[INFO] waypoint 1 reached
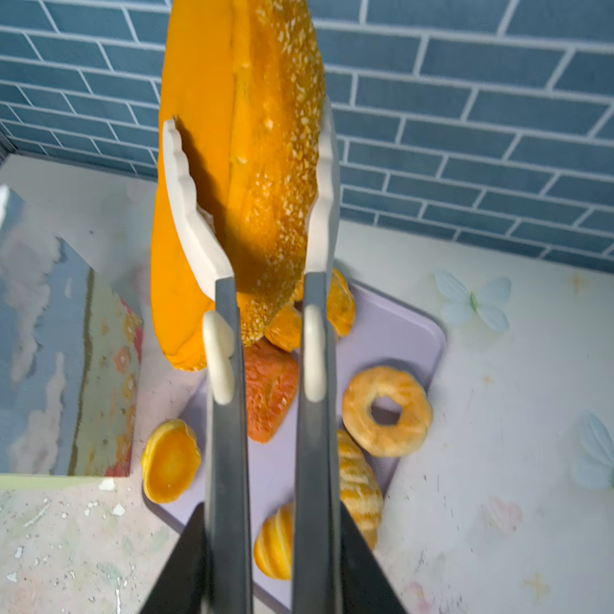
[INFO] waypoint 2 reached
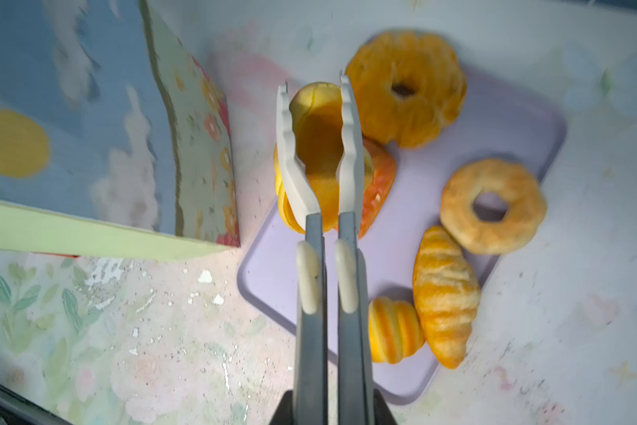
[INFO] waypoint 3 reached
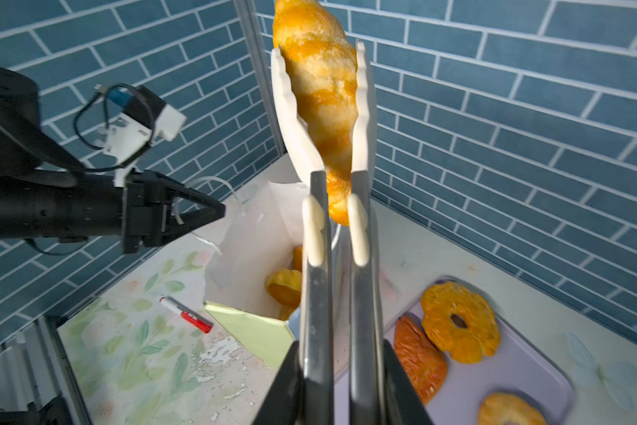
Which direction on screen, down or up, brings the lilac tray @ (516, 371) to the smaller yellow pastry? Up
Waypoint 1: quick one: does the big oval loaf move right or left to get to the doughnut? Right
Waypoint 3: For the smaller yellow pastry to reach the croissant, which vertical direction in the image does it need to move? Up
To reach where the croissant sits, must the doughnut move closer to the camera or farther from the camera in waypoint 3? Closer
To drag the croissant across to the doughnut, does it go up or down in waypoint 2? Up
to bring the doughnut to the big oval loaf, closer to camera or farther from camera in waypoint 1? Closer
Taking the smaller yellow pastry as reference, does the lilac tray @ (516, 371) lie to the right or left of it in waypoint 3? Right
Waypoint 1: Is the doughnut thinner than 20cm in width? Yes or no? Yes
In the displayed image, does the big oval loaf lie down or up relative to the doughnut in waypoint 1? Up
